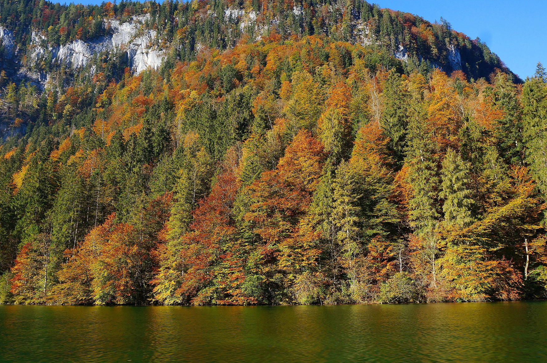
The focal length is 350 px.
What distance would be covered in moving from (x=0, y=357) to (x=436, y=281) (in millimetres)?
37520

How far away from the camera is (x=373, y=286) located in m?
39.4

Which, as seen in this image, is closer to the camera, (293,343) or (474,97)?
(293,343)

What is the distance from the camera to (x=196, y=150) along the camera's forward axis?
2725 inches

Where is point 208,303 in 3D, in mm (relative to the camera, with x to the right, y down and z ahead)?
(-8386, 15663, 45569)

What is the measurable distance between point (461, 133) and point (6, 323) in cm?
5318

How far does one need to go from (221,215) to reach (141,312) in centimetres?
1512

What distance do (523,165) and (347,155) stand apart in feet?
73.3

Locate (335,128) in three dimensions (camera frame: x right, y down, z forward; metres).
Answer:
(9.47, -8.17, 54.34)

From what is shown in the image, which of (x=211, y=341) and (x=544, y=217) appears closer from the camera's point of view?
(x=211, y=341)

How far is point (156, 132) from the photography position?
79079 millimetres

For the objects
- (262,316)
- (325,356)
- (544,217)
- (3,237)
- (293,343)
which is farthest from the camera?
(3,237)

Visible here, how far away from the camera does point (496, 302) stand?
3480 cm

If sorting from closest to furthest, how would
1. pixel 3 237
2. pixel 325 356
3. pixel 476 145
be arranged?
1. pixel 325 356
2. pixel 476 145
3. pixel 3 237

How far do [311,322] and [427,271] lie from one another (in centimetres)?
1976

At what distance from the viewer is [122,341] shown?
19.4 meters

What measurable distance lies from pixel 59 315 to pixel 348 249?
101 ft

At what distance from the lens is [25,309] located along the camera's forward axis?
42968mm

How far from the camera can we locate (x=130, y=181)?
210 ft

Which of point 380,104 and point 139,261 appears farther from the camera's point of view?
point 380,104

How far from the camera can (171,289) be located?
46.4 m

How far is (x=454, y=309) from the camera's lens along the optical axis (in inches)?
1159

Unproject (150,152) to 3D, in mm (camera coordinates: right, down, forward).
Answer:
(-27106, -6431, 76503)
